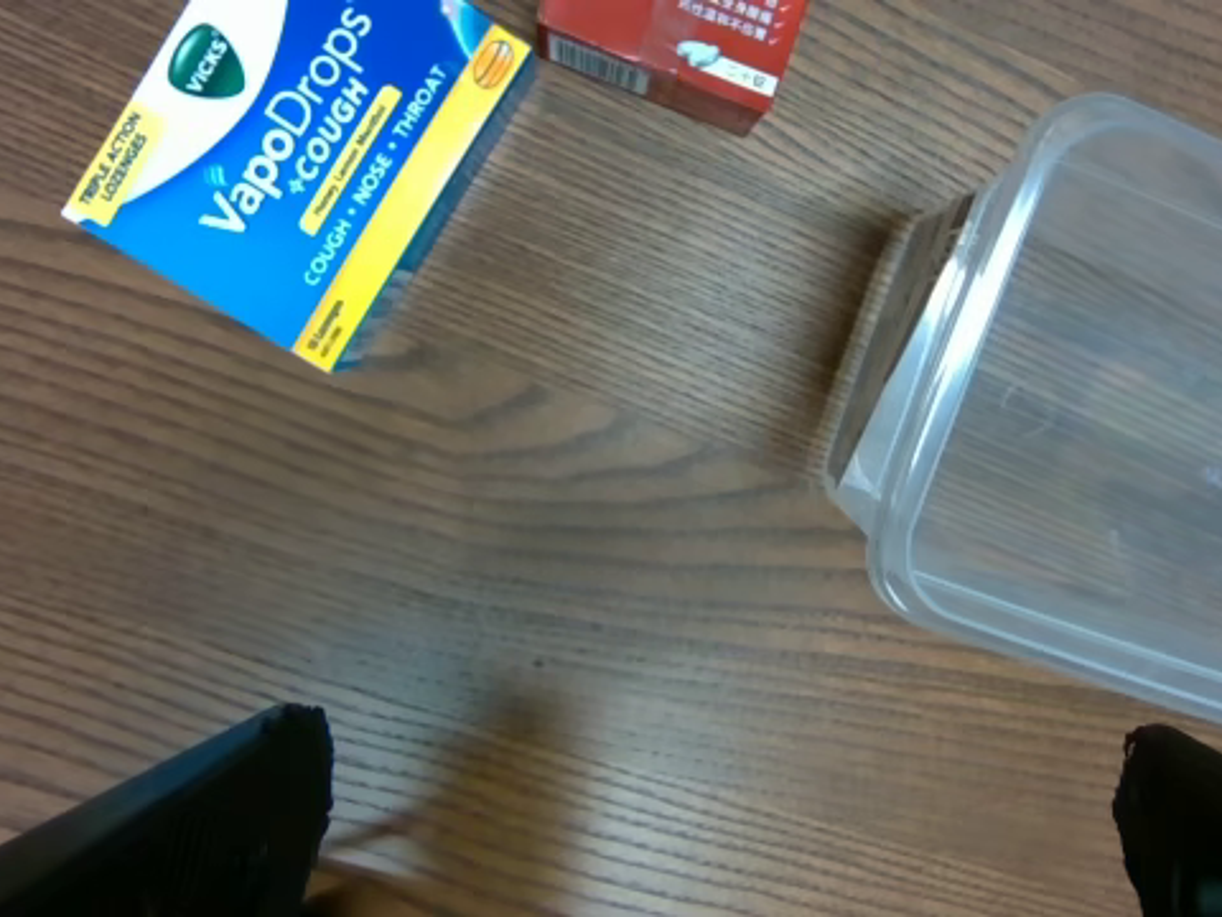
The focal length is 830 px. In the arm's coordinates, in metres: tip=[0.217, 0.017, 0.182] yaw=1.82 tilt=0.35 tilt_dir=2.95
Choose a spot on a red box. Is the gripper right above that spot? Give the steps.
Red box: pixel (693, 52)
Where the gripper would land: (632, 478)
Error right in the image ≈ 0.017 m
Error up in the image ≈ 0.131 m
Image right, in the arm's axes = (cos(yaw), sin(yaw)) = (cos(1.82), sin(1.82)) = (-0.247, 0.969)
Image up, in the arm's axes = (-sin(yaw), cos(yaw)) = (-0.969, -0.247)
Move = error right * image right + error up * image up = 0.017 * (-0.247, 0.969) + 0.131 * (-0.969, -0.247) = (-0.131, -0.016) m
Target = tip + move = (0.217, 0.017) + (-0.131, -0.016) = (0.086, 0.001) m
Distance to move = sqrt((-0.131)^2 + (-0.016)^2) = 0.132 m
Lined up (within 0.02 m)? 0.132 >= 0.02, so no
